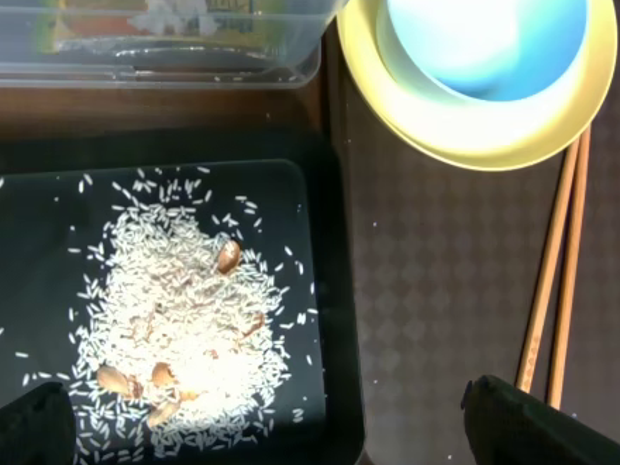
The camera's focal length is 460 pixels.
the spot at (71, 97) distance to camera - 9.8 inches
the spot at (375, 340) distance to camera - 11.1 inches
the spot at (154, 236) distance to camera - 10.0 inches
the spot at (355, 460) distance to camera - 9.1 inches
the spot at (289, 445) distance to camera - 10.3 inches
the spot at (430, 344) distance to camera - 11.4 inches
